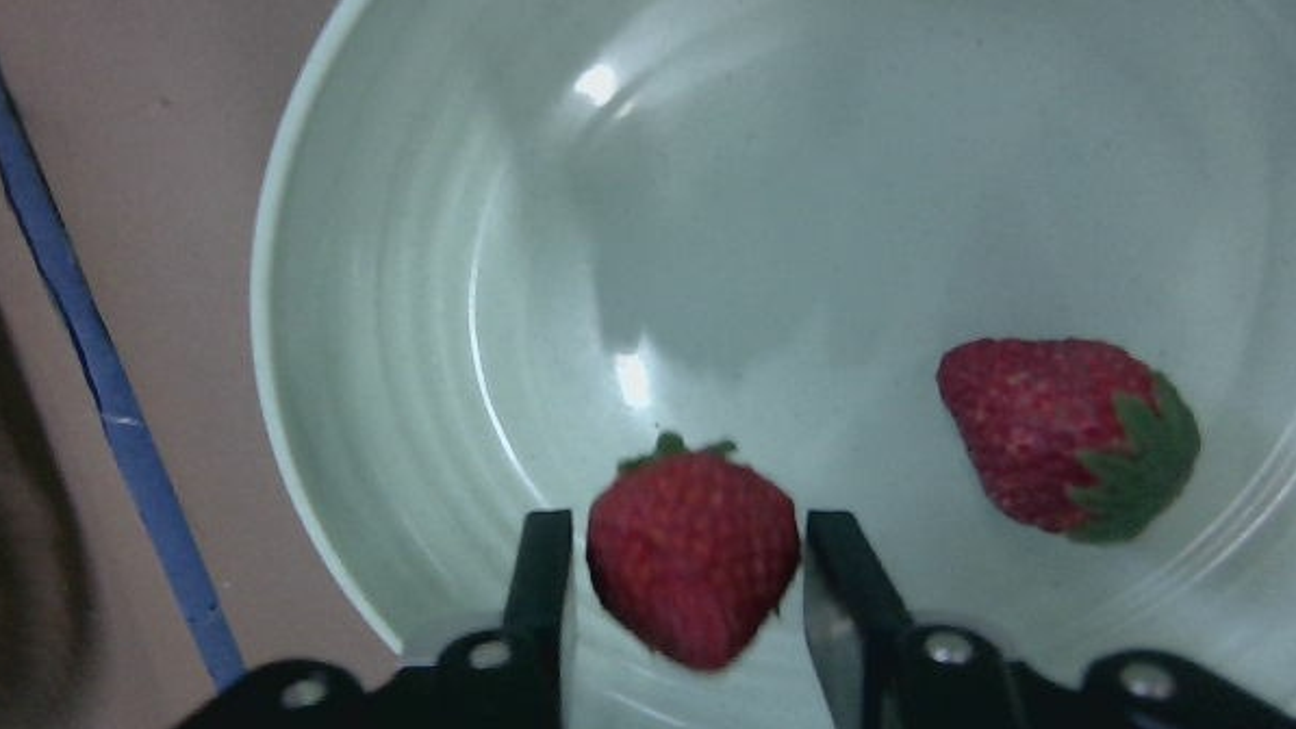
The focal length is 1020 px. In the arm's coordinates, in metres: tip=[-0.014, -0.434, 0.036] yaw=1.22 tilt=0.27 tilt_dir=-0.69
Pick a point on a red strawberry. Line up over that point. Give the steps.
Red strawberry: at (1077, 437)
Going straight down, the gripper lands at: (694, 572)
Error right in the image ≈ 0.057 m
Error up in the image ≈ 0.023 m
Image right, in the arm's axes = (cos(yaw), sin(yaw)) = (cos(1.22), sin(1.22)) = (0.344, 0.939)
Image up, in the arm's axes = (-sin(yaw), cos(yaw)) = (-0.939, 0.344)
Move = error right * image right + error up * image up = 0.057 * (0.344, 0.939) + 0.023 * (-0.939, 0.344) = (-0.002, 0.061) m
Goal = tip + move = (-0.014, -0.434) + (-0.002, 0.061) = (-0.016, -0.373) m
Distance to move = sqrt((-0.002)^2 + 0.061^2) = 0.061 m
Lined up before moving (within 0.02 m)? 0.061 >= 0.02, so no
